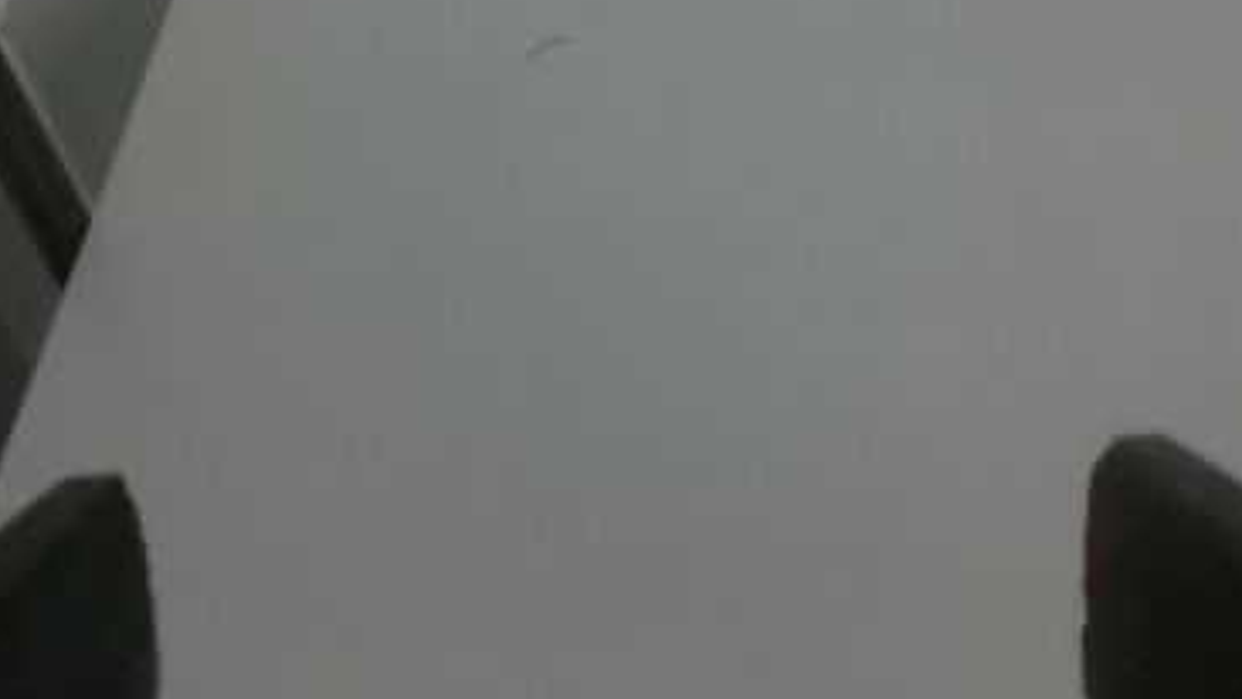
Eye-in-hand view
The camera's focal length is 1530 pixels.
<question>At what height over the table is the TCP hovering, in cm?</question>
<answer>21</answer>
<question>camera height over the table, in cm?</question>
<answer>31</answer>
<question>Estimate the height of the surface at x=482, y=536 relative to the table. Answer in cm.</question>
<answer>0</answer>
